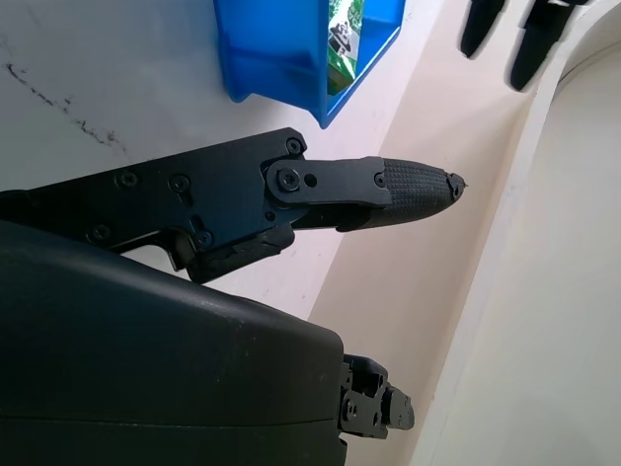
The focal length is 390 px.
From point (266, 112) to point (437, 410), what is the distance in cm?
48.2

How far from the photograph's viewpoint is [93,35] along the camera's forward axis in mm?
146

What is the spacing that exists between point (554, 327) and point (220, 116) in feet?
2.229

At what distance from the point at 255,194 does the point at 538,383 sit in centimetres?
73.4

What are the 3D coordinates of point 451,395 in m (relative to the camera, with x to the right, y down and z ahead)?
(0.203, 0.234, 0.551)

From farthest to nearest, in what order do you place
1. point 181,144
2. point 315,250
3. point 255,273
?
point 315,250, point 255,273, point 181,144

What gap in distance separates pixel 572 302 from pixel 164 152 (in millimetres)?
721

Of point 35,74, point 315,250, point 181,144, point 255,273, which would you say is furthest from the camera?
point 315,250

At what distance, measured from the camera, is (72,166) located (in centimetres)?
15.4

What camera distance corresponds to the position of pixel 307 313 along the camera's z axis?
2.038ft

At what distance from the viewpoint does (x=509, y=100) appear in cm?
71.1

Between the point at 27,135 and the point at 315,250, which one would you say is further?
the point at 315,250

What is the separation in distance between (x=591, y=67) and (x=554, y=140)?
0.176 m

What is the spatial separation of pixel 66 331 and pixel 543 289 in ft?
2.528

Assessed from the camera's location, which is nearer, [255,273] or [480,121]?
[255,273]

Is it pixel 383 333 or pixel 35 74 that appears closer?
pixel 35 74

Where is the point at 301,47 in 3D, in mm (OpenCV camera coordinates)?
(-4, -88, 183)

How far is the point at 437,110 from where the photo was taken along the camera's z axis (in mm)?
709

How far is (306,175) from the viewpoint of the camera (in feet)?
0.294

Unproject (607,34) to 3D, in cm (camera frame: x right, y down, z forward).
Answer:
(54.7, -36.6, 70.1)

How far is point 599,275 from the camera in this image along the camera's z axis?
661mm

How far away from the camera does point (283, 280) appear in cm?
46.9

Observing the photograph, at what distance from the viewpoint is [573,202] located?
697 mm
